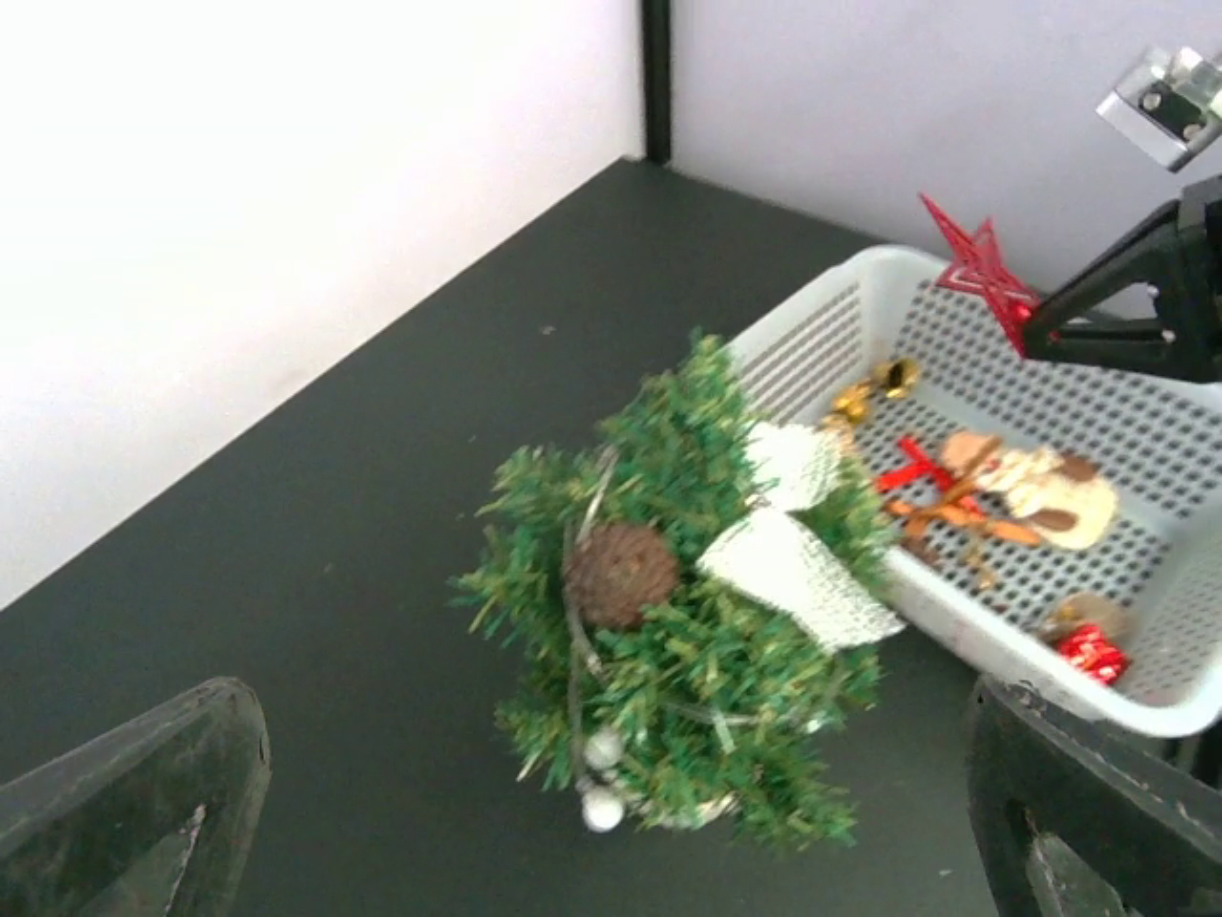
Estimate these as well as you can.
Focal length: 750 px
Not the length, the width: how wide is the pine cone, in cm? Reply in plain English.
My estimate is 3.9 cm.
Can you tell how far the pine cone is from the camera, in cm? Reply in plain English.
I'd estimate 25.8 cm.
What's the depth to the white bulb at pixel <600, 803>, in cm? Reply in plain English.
Maybe 28.9 cm.
